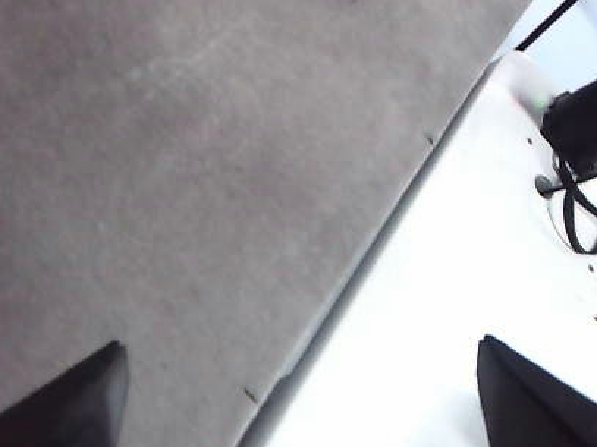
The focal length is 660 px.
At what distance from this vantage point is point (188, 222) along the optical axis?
33.5 centimetres

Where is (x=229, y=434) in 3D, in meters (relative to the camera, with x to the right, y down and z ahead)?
(-0.032, 0.098, 0.314)

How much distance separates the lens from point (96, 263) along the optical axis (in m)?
0.304

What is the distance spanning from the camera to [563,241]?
0.496 m

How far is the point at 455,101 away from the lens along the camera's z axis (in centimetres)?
47.8

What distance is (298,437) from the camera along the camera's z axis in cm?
33.2

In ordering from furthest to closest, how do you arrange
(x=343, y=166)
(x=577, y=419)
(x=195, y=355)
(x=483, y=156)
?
(x=483, y=156) > (x=343, y=166) > (x=195, y=355) > (x=577, y=419)

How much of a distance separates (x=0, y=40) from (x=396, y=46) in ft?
0.854

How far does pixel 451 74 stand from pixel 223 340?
0.275m

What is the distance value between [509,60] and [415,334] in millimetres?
260

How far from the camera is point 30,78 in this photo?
0.312 meters

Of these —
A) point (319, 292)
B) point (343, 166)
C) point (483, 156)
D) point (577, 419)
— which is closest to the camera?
point (577, 419)

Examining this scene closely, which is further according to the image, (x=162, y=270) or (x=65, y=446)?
(x=162, y=270)

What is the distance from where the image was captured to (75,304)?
0.294 metres

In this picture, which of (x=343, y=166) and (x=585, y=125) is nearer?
(x=343, y=166)

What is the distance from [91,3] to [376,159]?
0.618ft

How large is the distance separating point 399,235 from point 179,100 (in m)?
0.156

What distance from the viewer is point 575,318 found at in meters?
0.476

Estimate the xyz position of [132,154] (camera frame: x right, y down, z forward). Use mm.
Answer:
(-82, -34, 329)

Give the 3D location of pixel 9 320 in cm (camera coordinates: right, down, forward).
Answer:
(-11.9, 4.0, 27.8)

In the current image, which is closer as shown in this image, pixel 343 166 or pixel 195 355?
pixel 195 355

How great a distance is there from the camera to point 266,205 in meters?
0.363

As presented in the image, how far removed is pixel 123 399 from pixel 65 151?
214mm
